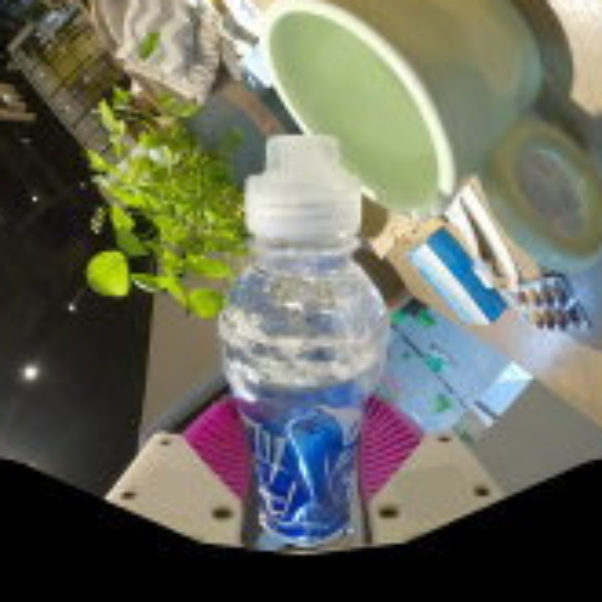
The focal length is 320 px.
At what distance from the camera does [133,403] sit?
2.47 m

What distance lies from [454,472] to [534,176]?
0.478 ft

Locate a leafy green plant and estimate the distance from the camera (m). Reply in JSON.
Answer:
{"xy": [166, 195], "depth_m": 0.281}

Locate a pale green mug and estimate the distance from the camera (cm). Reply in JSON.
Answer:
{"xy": [406, 71], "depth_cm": 5.7}

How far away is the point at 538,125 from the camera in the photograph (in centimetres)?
8.9

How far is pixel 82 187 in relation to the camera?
4.10 meters

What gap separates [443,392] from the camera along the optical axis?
106.1 cm

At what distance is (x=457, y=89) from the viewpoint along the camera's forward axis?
6.1cm

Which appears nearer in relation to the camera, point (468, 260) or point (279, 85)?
point (279, 85)

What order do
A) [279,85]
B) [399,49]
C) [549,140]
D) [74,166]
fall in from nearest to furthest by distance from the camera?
[399,49] < [549,140] < [279,85] < [74,166]

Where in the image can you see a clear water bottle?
(301, 352)

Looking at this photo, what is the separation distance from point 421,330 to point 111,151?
6213 millimetres

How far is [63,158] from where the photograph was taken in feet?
13.63

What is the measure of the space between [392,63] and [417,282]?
1.475ft

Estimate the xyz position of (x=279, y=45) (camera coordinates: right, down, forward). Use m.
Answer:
(-0.009, -0.103, 0.098)

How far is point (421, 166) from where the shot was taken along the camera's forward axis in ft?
0.41

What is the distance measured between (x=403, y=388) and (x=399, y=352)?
7.07 inches

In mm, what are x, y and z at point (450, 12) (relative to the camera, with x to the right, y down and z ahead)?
(44, -82, 54)

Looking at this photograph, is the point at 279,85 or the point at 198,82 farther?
the point at 198,82

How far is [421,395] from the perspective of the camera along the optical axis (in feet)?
3.64
